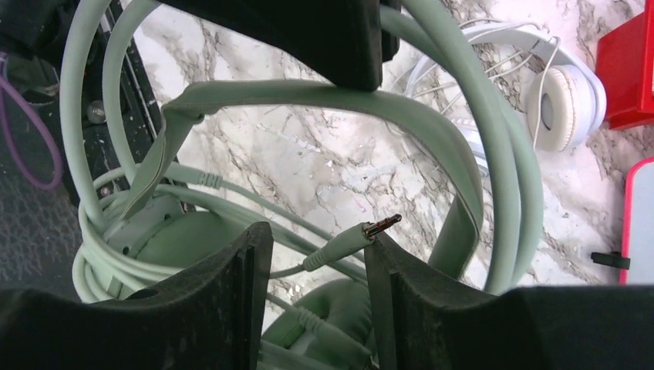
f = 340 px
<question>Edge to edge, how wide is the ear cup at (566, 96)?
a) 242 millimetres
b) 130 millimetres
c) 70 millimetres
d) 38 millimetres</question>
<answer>c) 70 millimetres</answer>
